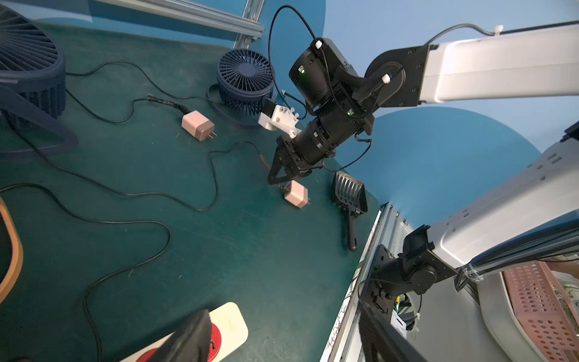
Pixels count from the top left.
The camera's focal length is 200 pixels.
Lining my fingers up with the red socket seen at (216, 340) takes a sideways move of 7 centimetres left.
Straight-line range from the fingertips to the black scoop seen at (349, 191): 44 centimetres.
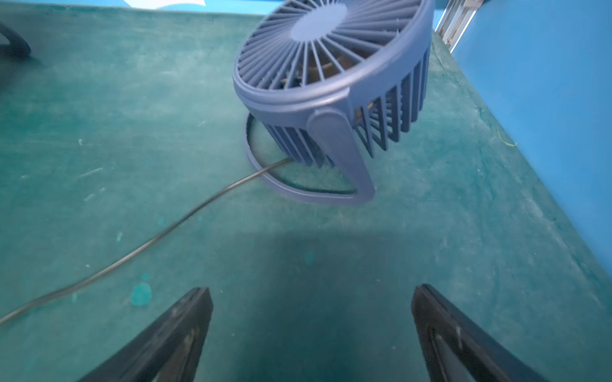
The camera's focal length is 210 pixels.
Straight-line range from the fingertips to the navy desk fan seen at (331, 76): 10 centimetres.
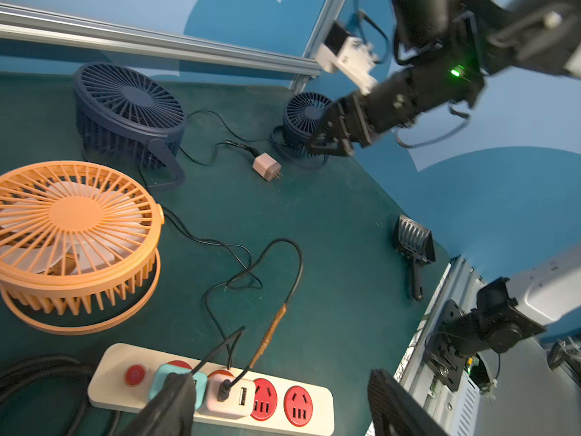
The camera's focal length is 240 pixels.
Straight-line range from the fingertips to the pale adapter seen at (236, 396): 15 centimetres.
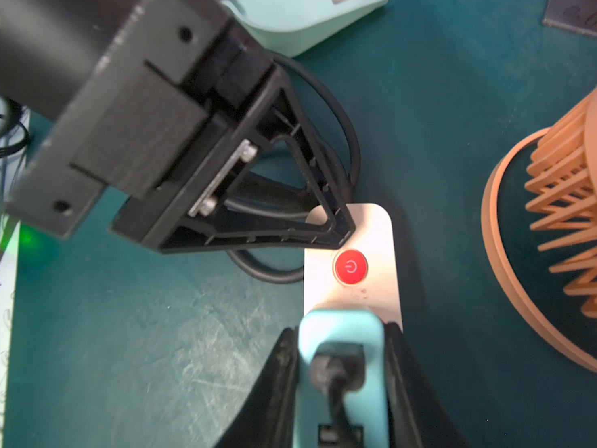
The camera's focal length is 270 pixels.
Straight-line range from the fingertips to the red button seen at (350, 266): 5 centimetres.
